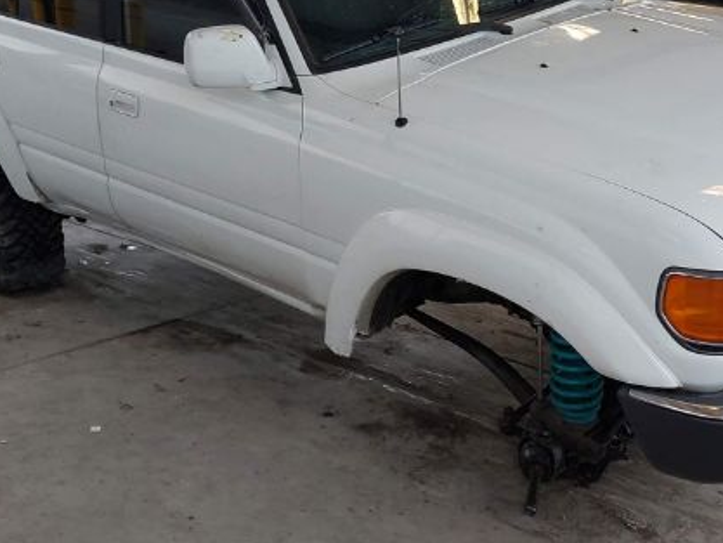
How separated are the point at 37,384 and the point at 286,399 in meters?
0.92

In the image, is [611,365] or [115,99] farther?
[115,99]

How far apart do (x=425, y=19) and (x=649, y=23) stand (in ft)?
2.94

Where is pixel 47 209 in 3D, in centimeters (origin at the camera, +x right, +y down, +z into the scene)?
(-135, -27, 460)

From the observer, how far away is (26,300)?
4795 mm

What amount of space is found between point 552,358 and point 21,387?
2.04 meters

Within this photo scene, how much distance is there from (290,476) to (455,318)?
152 centimetres

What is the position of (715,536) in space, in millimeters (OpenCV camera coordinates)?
(1020, 760, 3083)

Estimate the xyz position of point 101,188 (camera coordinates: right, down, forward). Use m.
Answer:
(-0.96, -0.31, 3.95)

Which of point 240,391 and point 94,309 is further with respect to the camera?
point 94,309

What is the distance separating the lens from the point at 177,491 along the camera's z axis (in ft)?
10.7

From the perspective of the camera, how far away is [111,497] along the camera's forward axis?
3.24 metres

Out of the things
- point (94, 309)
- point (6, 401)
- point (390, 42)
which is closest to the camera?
point (390, 42)

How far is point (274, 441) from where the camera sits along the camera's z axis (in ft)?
11.8

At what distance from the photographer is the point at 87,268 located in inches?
207

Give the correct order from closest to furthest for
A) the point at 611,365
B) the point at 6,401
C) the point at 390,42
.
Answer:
the point at 611,365, the point at 390,42, the point at 6,401

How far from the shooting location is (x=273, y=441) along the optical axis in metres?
3.60

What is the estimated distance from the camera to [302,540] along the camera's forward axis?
304cm

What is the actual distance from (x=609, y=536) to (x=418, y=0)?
1728 millimetres

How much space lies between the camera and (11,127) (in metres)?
4.25

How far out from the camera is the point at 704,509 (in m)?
3.22

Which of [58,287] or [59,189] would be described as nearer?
[59,189]

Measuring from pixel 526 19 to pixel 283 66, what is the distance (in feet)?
2.98
